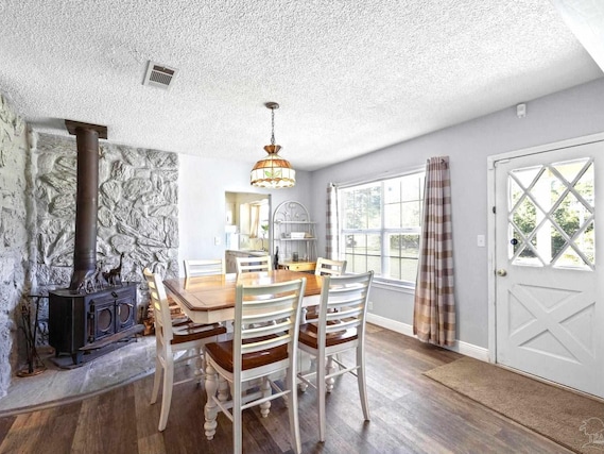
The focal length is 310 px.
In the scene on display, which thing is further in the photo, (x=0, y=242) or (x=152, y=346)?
(x=152, y=346)

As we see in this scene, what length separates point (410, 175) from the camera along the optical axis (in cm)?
371

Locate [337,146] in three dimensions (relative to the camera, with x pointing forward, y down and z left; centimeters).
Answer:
(387, -101, -44)

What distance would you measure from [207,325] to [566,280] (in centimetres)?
281

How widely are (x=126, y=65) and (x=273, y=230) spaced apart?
319 cm

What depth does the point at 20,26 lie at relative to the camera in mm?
1622

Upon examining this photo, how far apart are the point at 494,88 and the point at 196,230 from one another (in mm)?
3702

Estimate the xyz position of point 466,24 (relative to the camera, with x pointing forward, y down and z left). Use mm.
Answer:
(1659, -1084, -884)

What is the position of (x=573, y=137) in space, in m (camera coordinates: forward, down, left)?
(2.35, -0.68, -2.06)

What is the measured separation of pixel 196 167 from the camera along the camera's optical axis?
432 cm

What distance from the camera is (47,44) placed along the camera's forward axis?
5.82 ft

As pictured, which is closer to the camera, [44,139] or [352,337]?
[352,337]

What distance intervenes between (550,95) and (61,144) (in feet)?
15.7

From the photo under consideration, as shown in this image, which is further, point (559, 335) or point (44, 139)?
point (44, 139)

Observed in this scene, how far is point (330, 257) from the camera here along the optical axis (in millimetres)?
4758

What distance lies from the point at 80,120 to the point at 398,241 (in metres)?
3.74

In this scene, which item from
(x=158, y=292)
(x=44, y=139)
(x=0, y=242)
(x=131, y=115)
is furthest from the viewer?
(x=44, y=139)

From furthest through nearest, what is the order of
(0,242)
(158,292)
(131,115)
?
(131,115) → (0,242) → (158,292)

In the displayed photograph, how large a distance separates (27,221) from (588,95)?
199 inches

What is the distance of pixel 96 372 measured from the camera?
2660 mm

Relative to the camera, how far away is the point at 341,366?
2.34 m

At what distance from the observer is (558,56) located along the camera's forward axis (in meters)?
1.95

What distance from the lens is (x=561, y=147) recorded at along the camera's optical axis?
241cm
